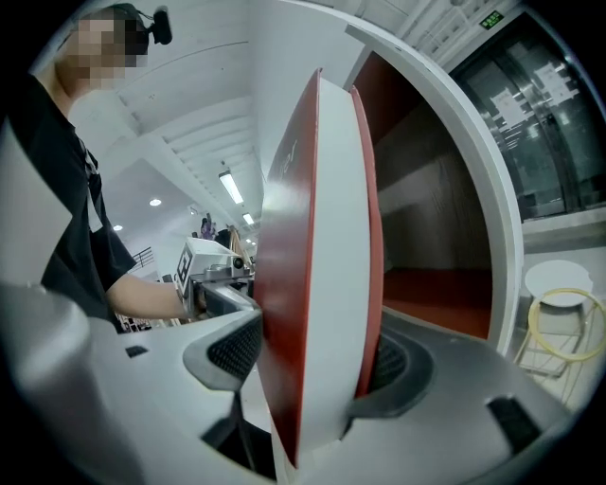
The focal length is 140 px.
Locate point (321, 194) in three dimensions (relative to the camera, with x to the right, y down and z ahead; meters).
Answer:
(0.006, -0.020, 0.057)

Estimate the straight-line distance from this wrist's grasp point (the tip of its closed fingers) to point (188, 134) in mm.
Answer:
2324

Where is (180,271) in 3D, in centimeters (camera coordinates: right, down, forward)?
(-18.6, 4.3, 17.0)

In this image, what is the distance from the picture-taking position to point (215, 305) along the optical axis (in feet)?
0.403

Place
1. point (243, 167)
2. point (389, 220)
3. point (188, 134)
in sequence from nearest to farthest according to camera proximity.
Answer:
point (389, 220) → point (188, 134) → point (243, 167)

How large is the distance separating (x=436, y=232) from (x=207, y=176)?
3.048 meters

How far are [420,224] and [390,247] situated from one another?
100 millimetres

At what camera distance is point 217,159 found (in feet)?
6.281

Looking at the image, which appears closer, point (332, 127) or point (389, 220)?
point (332, 127)

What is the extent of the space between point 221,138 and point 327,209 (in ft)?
7.932

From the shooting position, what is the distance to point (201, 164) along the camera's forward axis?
1.829 m

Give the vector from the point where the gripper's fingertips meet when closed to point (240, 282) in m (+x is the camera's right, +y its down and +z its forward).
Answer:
(-0.088, 0.006, 0.088)

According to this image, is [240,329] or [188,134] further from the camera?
[188,134]

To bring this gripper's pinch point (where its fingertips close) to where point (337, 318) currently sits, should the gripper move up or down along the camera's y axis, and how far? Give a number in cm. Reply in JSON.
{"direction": "up", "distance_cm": 2.4}

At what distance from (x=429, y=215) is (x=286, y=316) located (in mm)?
279

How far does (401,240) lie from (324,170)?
0.980 feet

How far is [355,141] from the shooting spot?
6.6 cm

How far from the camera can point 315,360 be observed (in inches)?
1.88

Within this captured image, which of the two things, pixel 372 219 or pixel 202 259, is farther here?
pixel 202 259

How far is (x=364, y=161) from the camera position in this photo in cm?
6.5

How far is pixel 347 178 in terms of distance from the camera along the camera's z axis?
0.061 m

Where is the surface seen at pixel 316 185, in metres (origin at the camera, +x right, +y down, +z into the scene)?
(0.005, -0.024, 0.057)

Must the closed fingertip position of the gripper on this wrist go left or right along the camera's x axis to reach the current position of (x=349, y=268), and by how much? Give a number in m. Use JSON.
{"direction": "right", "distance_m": 0.024}

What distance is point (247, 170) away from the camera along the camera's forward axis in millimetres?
2531

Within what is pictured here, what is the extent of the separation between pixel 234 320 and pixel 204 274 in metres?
0.143

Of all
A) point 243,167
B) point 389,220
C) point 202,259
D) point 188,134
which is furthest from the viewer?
point 243,167

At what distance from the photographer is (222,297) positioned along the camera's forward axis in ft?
0.385
